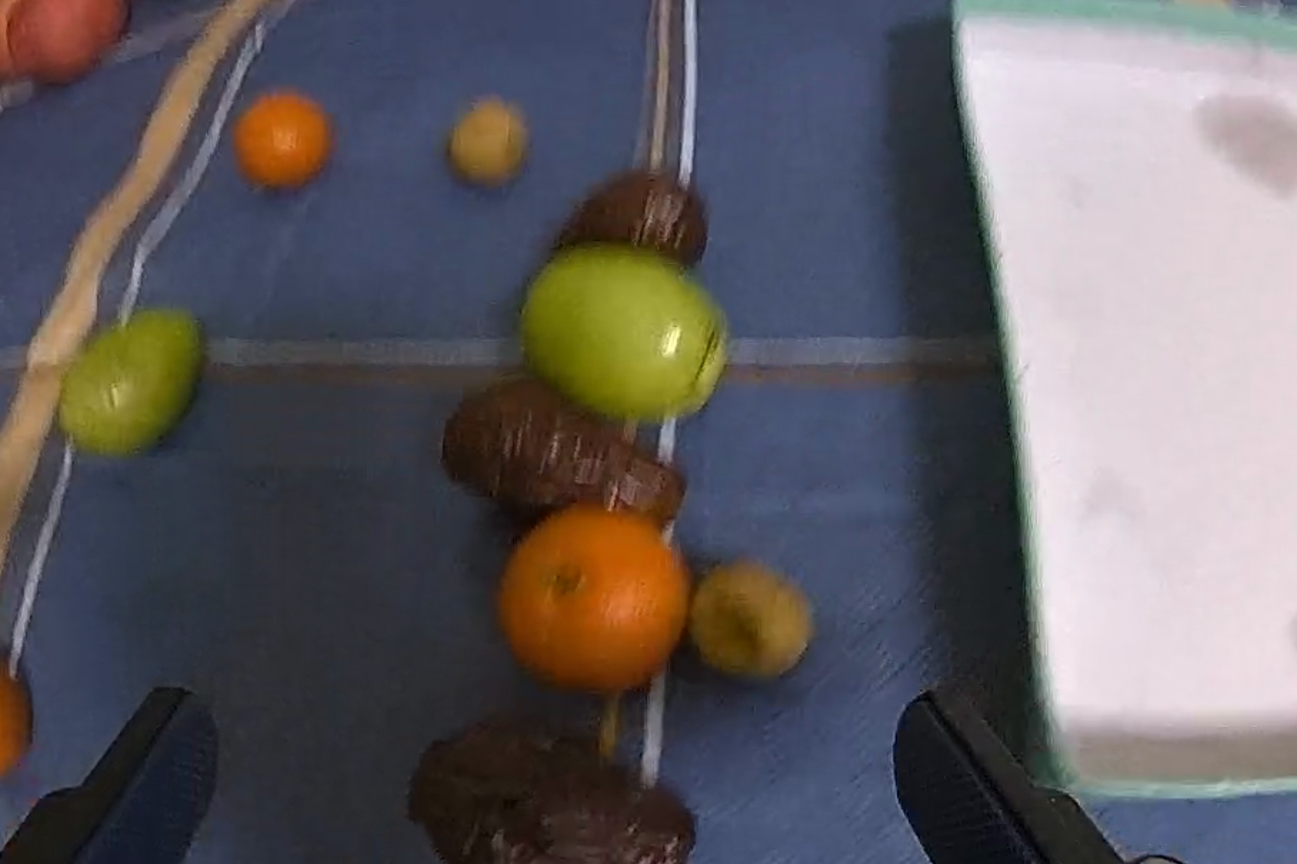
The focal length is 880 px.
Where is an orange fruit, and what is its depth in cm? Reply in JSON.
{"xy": [597, 591], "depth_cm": 16.8}
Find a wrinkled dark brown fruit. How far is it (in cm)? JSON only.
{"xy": [526, 810], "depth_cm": 15.2}
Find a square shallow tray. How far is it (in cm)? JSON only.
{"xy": [1287, 610], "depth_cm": 14.6}
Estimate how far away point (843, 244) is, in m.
0.227
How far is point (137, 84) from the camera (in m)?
0.387
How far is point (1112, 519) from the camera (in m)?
0.170
